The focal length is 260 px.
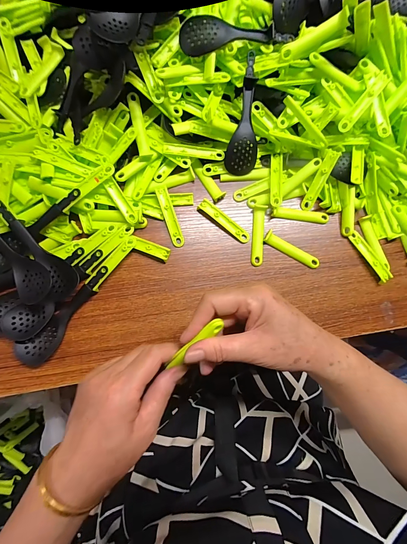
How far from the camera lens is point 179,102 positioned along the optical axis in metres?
0.315

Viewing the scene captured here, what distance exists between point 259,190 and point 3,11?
376 millimetres

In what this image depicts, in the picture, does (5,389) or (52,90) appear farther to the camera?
(52,90)

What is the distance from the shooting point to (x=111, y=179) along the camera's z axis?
31.0cm

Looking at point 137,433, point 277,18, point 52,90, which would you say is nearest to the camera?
point 137,433

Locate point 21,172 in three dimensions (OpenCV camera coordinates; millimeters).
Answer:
(-210, -115, 305)

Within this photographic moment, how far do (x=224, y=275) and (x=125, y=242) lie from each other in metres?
0.126

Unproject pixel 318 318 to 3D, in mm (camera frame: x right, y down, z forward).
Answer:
(143, 58, 327)

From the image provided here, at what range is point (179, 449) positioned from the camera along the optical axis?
1.048 ft

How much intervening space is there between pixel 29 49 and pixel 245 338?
431 mm

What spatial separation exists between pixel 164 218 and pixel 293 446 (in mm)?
332

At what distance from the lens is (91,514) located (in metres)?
0.328

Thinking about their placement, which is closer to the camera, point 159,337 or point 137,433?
point 137,433

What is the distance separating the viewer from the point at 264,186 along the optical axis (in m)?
0.344

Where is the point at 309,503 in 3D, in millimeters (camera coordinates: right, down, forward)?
(83, 180, 205)

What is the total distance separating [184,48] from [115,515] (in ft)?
1.797

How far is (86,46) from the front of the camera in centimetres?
27.6

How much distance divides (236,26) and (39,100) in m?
0.246

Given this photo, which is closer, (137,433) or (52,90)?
(137,433)

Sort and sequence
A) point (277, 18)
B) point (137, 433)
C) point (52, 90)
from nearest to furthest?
point (137, 433)
point (277, 18)
point (52, 90)

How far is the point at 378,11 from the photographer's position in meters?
0.282

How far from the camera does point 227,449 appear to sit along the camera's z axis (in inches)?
12.00

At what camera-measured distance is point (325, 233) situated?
0.344 m
